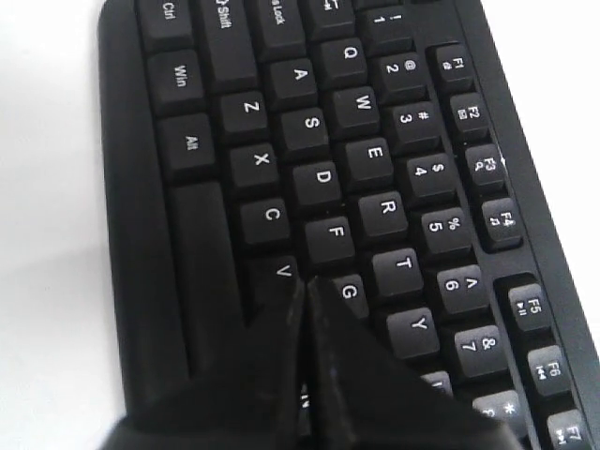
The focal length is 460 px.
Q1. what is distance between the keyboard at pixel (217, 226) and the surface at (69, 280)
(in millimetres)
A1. Close to 54mm.

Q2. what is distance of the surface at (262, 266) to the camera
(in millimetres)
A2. Maybe 144mm.

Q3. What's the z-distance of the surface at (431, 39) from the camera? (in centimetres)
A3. Looks like 17.0cm.

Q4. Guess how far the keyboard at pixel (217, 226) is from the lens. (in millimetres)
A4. The camera is 146mm from the keyboard at pixel (217, 226).

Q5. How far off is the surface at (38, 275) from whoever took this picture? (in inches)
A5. Looks like 6.1in.

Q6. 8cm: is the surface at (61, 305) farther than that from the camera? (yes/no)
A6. Yes.

